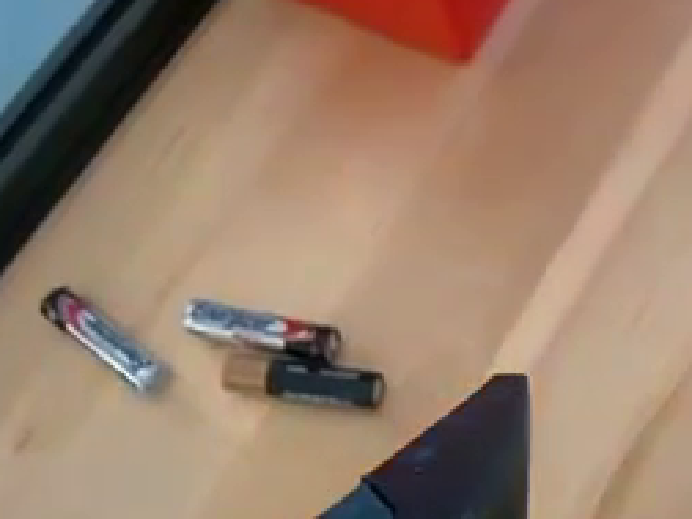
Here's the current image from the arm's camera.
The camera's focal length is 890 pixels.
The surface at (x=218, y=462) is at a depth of 25 cm.
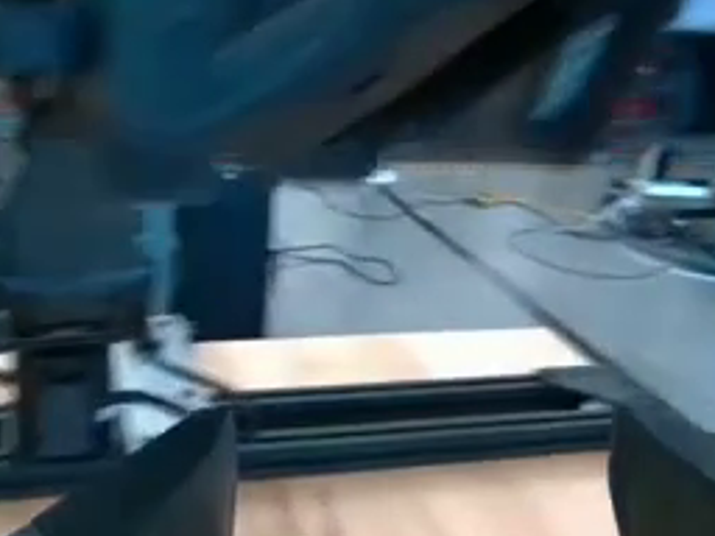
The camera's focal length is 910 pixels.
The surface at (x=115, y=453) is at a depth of 51 cm.
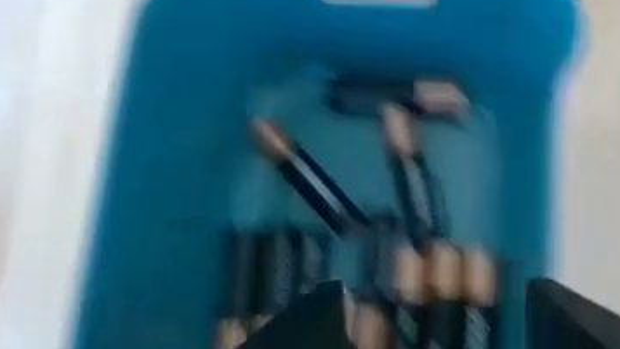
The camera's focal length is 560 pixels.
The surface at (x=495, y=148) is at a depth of 17 cm.
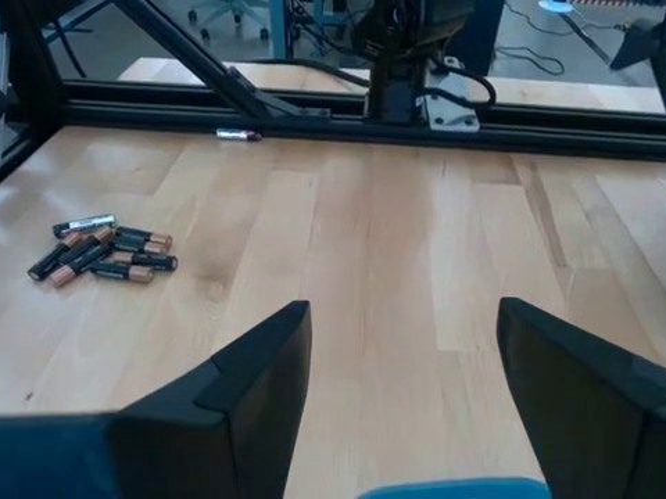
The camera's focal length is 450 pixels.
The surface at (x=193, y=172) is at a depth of 43 cm.
